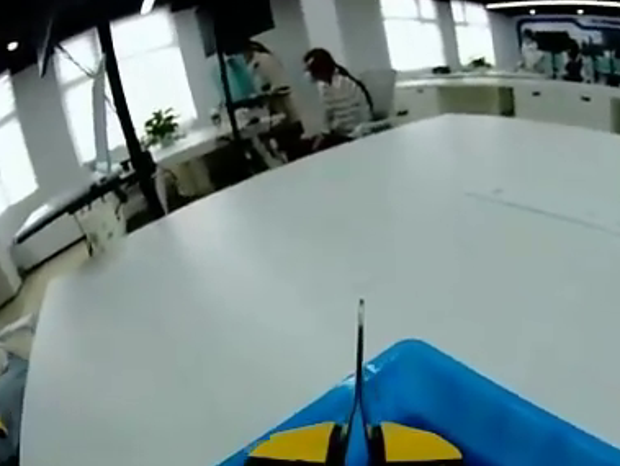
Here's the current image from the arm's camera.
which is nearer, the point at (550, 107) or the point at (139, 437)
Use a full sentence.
Checking the point at (550, 107) against the point at (139, 437), the one with less depth is the point at (139, 437).
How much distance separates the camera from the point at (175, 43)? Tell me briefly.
The point at (175, 43) is at a depth of 3.69 metres.
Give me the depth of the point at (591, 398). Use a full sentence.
The point at (591, 398) appears at a camera distance of 0.13 metres.
